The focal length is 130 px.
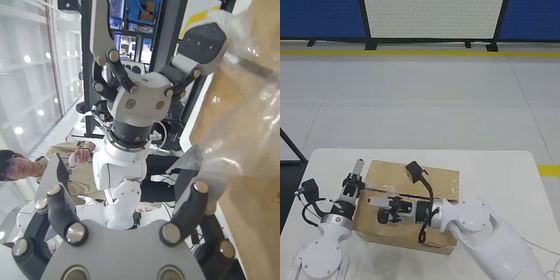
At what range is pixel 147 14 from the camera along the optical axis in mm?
2893

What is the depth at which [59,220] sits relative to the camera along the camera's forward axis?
6.0cm

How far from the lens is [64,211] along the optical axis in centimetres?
6.4

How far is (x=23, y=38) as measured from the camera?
3256 mm

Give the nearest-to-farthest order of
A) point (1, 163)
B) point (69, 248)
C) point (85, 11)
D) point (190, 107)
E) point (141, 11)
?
1. point (69, 248)
2. point (85, 11)
3. point (1, 163)
4. point (190, 107)
5. point (141, 11)

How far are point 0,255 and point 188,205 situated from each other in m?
0.509

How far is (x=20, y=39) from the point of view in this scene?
318.0cm

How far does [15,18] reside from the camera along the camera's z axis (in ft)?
9.449

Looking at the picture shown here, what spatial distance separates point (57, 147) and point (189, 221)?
3.159ft

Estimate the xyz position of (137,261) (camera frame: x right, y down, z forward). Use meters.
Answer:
(-0.001, 0.051, 0.051)

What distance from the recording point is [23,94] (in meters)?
3.581

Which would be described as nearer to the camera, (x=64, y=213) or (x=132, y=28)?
(x=64, y=213)

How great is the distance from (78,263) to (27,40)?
5653 millimetres

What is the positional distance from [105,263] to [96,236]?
11 mm

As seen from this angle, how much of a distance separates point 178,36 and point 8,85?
473.7cm

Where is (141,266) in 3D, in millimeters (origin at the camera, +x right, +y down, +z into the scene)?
(1, 52, 50)

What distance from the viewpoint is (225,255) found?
0.210 feet

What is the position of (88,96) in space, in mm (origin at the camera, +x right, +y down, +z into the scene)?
(-249, -195, 582)

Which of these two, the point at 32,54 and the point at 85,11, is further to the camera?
the point at 32,54

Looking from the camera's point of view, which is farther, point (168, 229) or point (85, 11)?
point (85, 11)

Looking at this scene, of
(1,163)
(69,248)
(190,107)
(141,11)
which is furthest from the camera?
(141,11)

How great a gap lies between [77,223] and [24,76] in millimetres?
5341
